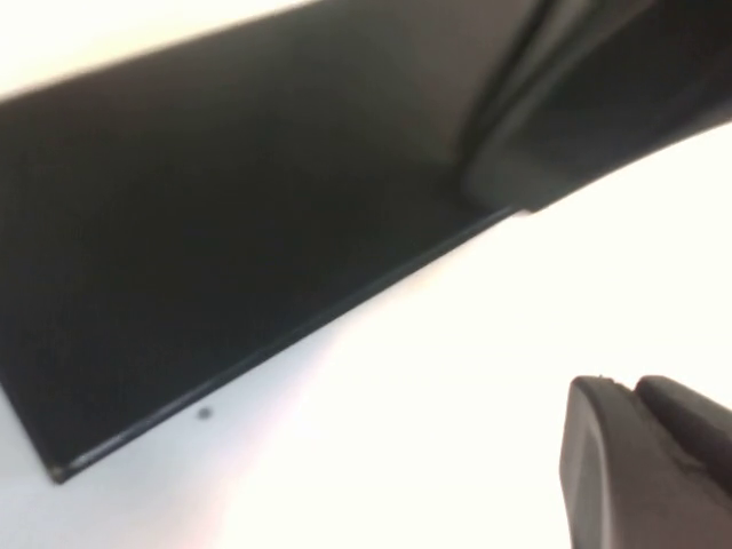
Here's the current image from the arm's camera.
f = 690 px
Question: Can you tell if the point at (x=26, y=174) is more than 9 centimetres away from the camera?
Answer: Yes

